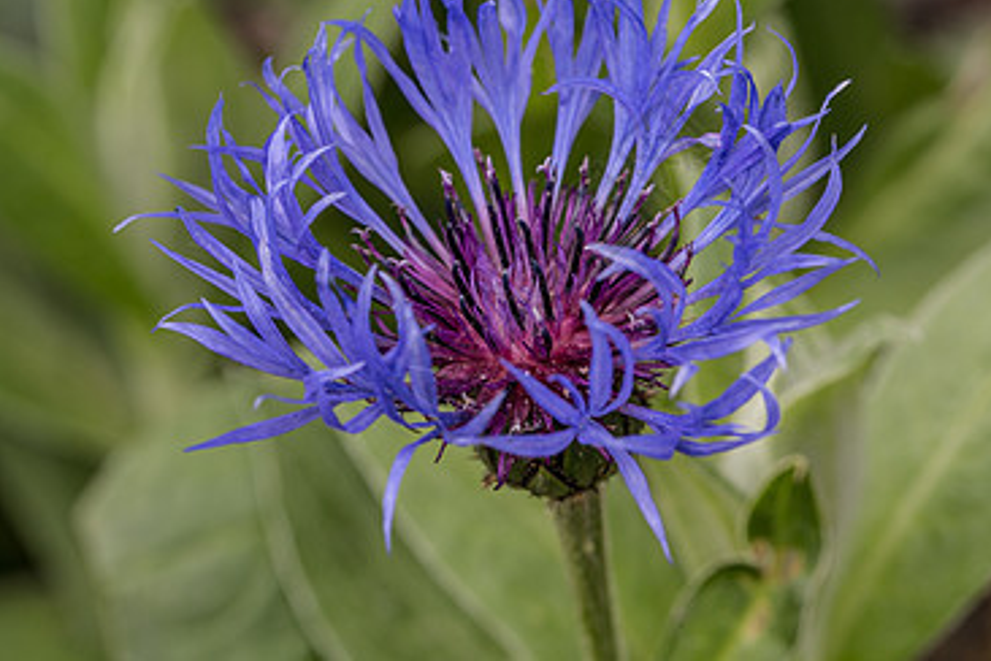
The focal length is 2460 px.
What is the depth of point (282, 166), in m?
0.189
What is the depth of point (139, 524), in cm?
29.3
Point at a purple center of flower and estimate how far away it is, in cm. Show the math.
Position in the image: (532, 293)
Opposite edges: (434, 364), (675, 207)
Span in pixels = √((675 - 434)² + (364 - 207)²) = 288 px
Physical span ≈ 2.3 cm
Depth = focal length × physical span / span in pixels = 2460 × 2.3 / 288 = 19.6 cm
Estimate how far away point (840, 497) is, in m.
0.235
